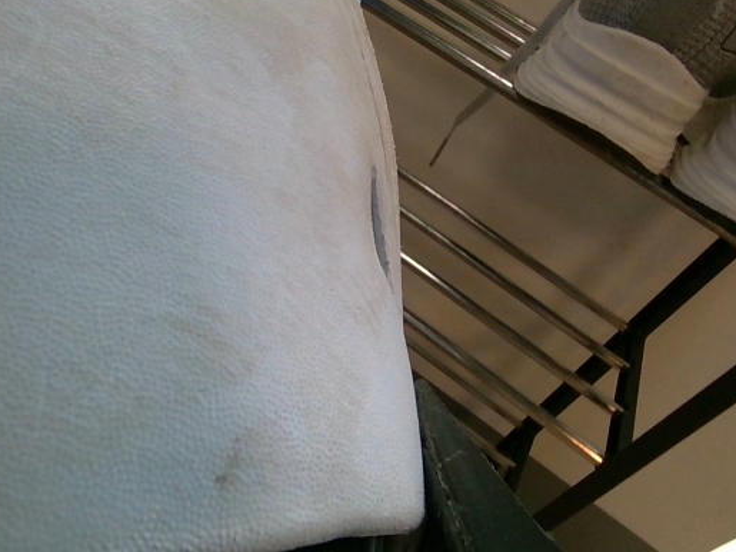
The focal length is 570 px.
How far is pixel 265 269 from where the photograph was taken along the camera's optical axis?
0.200 ft

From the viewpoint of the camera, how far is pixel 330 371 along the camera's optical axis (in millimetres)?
65

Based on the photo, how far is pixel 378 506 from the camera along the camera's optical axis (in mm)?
62

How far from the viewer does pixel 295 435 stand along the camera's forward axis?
5.9 centimetres

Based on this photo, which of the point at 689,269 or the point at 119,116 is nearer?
the point at 119,116

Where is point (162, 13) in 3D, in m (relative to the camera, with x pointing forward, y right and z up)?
(0.063, -0.023, 0.030)

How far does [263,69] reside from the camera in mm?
70

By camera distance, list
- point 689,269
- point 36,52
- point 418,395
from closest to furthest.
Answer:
point 36,52, point 418,395, point 689,269

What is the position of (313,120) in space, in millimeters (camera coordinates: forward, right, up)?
(75, -7, 20)

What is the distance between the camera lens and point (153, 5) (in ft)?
0.205

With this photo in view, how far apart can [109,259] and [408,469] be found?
0.043 metres

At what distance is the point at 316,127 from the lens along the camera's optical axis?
0.244 feet

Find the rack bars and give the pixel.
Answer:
(509, 281)

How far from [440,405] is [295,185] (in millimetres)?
39

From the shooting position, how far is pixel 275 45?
0.240ft

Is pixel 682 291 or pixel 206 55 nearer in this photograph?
pixel 206 55
